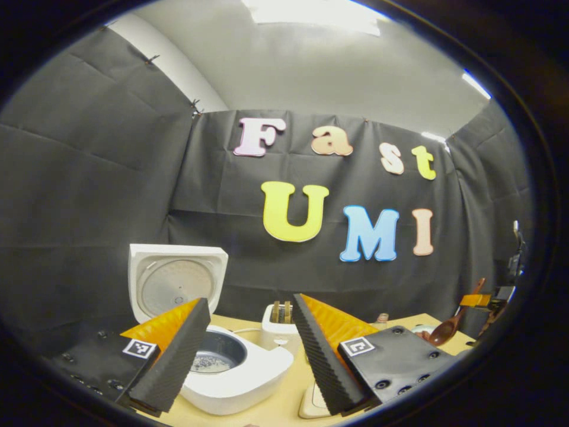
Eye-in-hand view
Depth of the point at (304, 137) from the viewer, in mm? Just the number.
1099
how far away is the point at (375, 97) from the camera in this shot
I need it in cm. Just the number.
196.0
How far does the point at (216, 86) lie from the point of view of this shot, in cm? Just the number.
205.6
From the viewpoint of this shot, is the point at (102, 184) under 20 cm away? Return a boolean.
false
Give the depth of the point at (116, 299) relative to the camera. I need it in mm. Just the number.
521
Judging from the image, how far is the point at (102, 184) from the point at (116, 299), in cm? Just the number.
60.6
